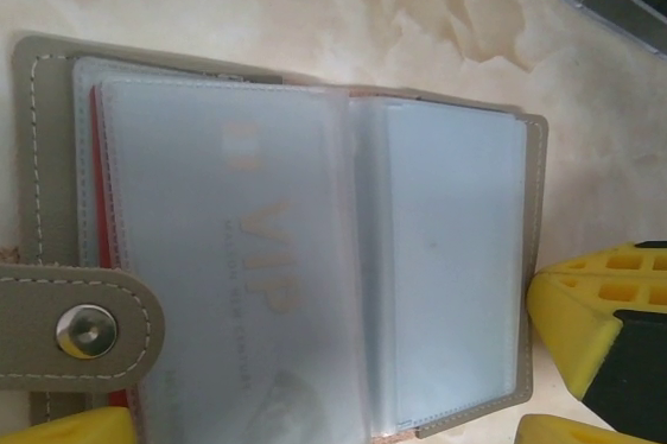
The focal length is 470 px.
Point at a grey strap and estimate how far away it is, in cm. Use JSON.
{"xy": [21, 324], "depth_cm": 7.9}
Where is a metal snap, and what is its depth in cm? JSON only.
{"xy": [87, 333], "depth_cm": 8.0}
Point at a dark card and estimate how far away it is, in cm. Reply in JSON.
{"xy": [650, 4], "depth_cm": 18.7}
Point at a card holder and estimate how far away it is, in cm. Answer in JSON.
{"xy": [39, 153], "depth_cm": 9.5}
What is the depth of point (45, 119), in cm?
9.6
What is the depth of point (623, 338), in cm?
13.1
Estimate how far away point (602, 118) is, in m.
0.20
